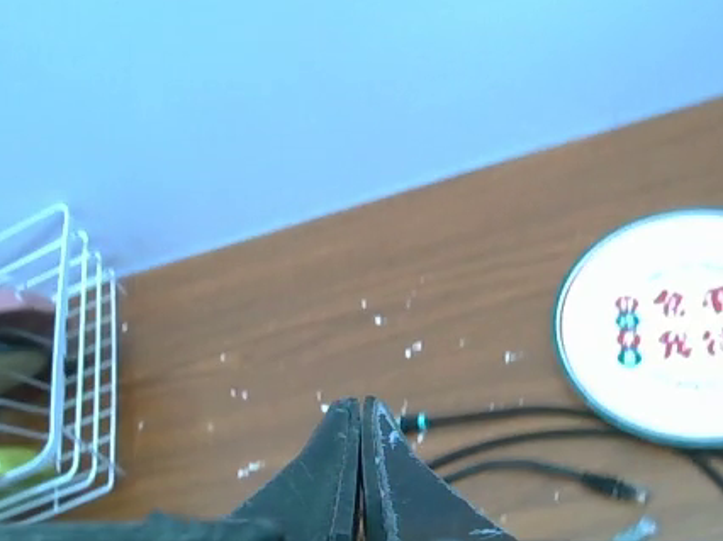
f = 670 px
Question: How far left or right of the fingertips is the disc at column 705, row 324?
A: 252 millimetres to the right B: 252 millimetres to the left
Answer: A

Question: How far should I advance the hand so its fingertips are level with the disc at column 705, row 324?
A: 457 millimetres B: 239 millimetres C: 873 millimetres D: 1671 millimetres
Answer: B

